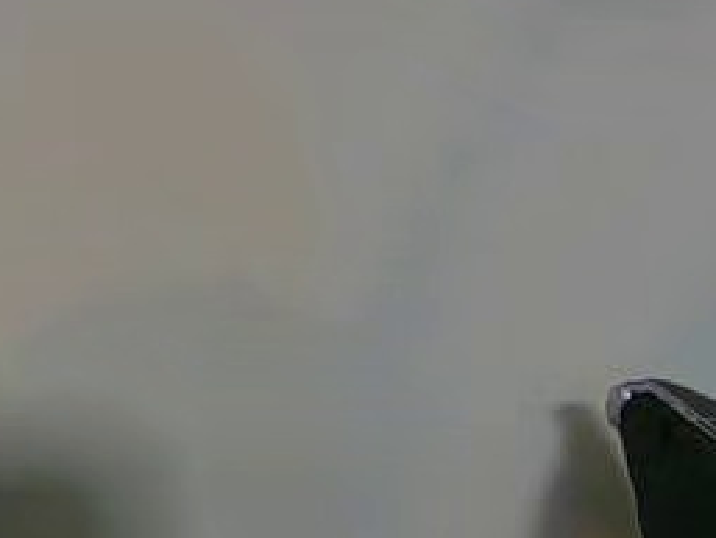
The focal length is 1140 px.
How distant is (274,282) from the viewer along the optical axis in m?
0.133

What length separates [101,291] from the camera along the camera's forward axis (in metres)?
0.130

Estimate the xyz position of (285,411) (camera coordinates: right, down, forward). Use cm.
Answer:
(-0.8, 1.6, 12.5)

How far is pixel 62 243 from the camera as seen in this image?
134mm

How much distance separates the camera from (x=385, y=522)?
4.79 inches

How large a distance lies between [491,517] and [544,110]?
5.7 centimetres

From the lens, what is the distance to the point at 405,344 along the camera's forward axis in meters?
0.130

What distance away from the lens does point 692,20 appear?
0.535 ft

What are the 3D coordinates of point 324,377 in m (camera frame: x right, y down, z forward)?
(-0.004, 0.012, 0.127)

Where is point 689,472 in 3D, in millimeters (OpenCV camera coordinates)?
(30, 19, 107)

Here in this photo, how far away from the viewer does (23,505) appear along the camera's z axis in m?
0.117

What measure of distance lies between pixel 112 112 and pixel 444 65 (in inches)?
1.77

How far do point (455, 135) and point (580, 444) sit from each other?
44 mm

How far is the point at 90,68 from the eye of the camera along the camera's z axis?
0.151 metres

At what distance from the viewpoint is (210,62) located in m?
0.153
